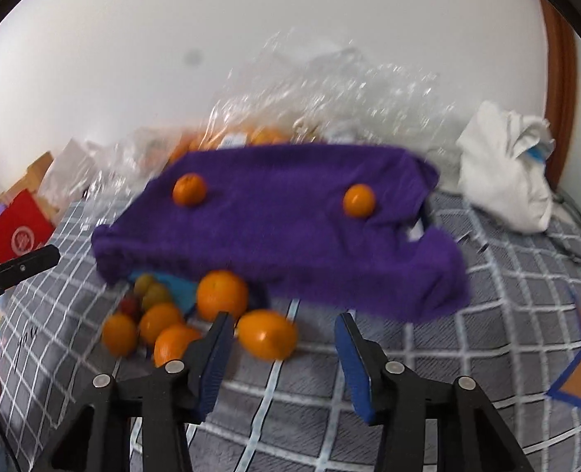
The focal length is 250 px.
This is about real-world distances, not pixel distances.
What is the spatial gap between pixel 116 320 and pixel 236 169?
25.4 centimetres

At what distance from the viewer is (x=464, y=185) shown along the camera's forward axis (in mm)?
239

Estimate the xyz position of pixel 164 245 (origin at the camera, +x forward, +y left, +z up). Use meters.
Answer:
(0.202, 0.110, -0.007)

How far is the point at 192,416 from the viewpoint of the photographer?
0.186 ft

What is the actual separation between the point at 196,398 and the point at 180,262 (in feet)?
0.506

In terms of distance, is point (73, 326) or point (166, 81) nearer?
point (73, 326)

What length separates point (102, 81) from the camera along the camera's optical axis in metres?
0.430

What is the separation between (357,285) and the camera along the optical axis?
16.2cm

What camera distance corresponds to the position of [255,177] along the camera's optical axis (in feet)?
1.087

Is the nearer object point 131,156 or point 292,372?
point 292,372

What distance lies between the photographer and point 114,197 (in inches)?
14.18

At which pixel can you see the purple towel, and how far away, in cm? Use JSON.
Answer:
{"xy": [278, 225], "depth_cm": 25.1}

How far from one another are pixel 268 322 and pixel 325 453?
89 millimetres

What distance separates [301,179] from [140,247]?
0.200 meters

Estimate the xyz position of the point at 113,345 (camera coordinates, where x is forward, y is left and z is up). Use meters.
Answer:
(0.151, 0.141, -0.085)

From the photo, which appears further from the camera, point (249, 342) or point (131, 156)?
point (131, 156)

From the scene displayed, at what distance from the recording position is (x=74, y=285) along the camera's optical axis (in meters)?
0.227

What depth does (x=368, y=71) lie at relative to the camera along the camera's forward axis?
346 mm
